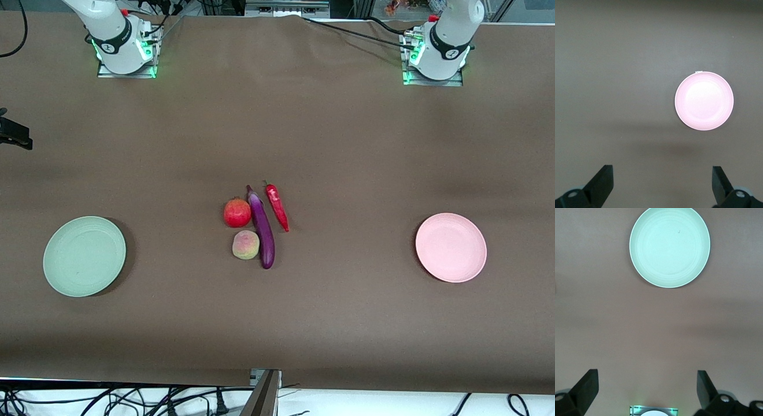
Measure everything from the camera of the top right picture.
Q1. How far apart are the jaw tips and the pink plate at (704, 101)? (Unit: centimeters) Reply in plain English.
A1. Right now, the pink plate at (704, 101) is 43.9 cm from the gripper tips.

